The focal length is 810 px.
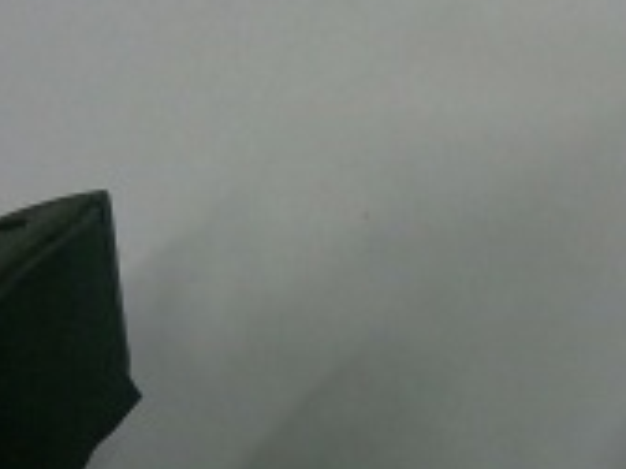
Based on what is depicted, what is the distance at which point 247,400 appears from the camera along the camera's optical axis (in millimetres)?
119

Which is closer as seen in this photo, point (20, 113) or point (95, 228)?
point (95, 228)

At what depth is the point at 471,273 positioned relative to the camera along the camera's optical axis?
0.124 m

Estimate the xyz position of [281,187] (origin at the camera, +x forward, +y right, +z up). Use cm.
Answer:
(13.6, -0.5, 0.8)

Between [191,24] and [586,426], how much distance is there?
0.333 ft

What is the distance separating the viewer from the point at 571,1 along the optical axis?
0.485ft

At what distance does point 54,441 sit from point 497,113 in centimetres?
8.9

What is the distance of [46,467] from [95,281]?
1.9cm

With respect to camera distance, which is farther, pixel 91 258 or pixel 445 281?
pixel 445 281

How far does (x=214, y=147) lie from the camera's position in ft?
0.464

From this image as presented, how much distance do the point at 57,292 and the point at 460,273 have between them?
63 millimetres

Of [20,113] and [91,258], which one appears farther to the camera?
[20,113]

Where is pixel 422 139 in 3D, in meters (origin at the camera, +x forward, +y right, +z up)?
(0.137, 0.019, 0.016)

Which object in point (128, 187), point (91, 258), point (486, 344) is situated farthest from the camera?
point (128, 187)

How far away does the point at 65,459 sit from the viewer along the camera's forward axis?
0.085 metres

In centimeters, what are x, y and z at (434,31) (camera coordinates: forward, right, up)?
(14.9, 2.3, 3.8)

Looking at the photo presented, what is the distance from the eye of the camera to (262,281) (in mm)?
128

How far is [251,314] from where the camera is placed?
12.5 cm

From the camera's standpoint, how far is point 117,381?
93mm

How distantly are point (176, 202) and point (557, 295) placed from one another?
0.207ft

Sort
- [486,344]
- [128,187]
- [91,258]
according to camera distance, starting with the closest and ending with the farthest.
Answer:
1. [91,258]
2. [486,344]
3. [128,187]

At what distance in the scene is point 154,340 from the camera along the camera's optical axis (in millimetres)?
126
